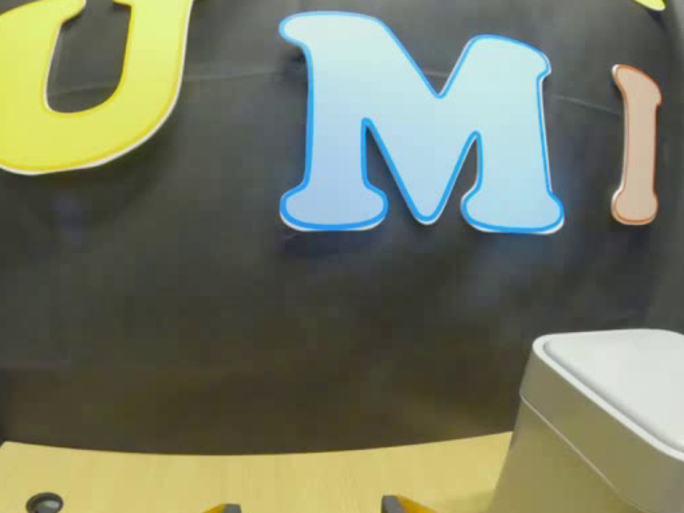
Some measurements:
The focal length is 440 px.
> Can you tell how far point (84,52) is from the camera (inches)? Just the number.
17.5
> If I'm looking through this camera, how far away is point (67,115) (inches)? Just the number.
17.5
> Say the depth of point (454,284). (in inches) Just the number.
21.5
